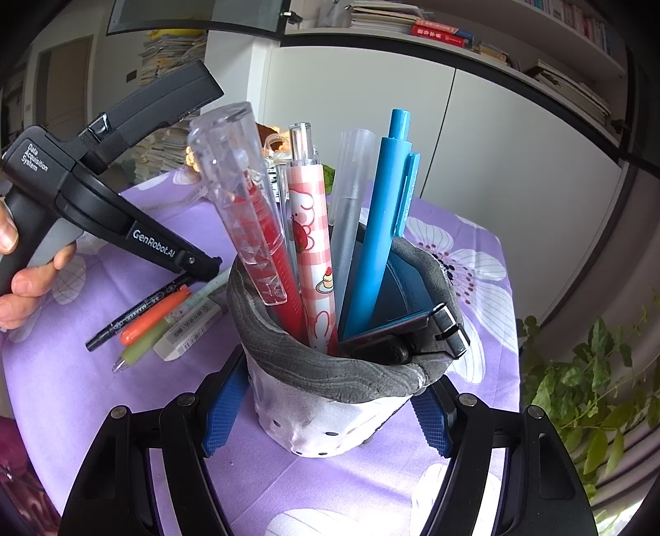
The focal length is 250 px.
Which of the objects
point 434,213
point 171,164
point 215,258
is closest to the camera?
point 215,258

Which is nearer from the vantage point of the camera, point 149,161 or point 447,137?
point 447,137

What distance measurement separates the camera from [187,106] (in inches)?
3.58

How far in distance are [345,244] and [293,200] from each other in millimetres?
31

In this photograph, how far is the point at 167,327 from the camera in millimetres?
147

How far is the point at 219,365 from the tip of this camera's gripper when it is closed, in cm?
7.2

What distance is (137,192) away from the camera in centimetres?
31.2

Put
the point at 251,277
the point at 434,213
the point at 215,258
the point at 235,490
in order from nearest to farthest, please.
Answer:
the point at 251,277 < the point at 235,490 < the point at 215,258 < the point at 434,213

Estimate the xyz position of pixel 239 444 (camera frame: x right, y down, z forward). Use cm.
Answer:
(-4.7, 8.6, 10.9)

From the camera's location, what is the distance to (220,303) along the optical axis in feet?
0.581

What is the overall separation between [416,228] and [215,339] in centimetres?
28.4

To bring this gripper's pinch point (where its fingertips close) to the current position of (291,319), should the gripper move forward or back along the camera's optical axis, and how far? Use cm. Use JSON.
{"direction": "back", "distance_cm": 4.9}

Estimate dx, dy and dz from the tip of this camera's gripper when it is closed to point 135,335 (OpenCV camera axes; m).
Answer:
(-0.131, 0.000, 0.005)

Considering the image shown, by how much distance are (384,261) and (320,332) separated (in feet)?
0.109

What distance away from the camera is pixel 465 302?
0.749 feet

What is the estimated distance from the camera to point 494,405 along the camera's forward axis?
143 millimetres

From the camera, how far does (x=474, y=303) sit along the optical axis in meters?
0.228

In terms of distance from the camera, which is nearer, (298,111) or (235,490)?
(235,490)

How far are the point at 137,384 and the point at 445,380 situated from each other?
0.560 ft

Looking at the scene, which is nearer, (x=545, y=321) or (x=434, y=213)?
(x=434, y=213)

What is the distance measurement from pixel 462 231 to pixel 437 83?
39.1cm

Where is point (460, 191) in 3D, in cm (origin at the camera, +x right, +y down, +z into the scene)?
(33.6, -23.1, 55.4)

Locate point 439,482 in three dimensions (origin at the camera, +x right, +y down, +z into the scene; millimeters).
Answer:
(64, 115, 101)

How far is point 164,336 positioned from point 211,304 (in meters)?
0.042

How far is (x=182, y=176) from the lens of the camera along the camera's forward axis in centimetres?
36.9

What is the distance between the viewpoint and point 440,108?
0.455 meters

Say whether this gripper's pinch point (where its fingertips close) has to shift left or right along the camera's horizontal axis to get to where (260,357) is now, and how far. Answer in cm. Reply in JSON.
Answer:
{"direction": "left", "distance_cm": 1.7}
